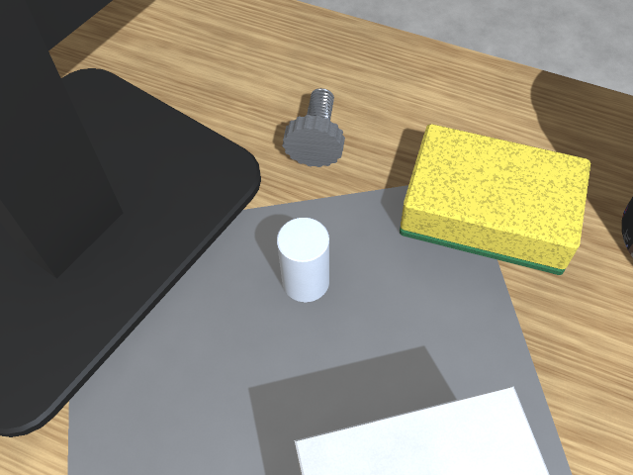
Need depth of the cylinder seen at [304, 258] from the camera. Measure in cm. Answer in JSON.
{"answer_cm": 36.3}
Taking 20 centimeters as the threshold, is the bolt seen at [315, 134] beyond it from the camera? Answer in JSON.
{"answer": true}
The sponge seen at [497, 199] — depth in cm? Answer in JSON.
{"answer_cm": 39.7}
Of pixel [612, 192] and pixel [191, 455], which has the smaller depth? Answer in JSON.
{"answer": "pixel [191, 455]"}
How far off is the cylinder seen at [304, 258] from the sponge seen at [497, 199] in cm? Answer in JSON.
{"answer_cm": 11.9}
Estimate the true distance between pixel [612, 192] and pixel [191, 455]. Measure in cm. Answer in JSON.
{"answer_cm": 30.0}
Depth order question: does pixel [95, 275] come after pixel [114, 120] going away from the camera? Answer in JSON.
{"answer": false}
